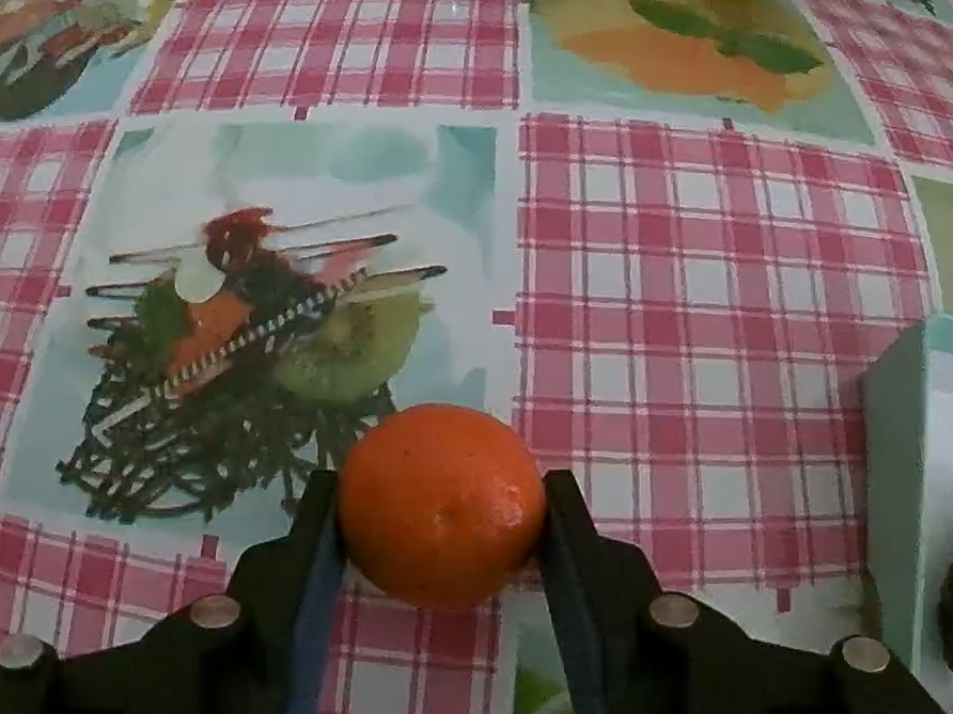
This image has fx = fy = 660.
Q: Looking at the picture, what's the actual width of the orange near <440, 495>?
A: 1.3 inches, roughly.
Q: depth from camera for the orange near <440, 495>
A: About 3.8 inches.
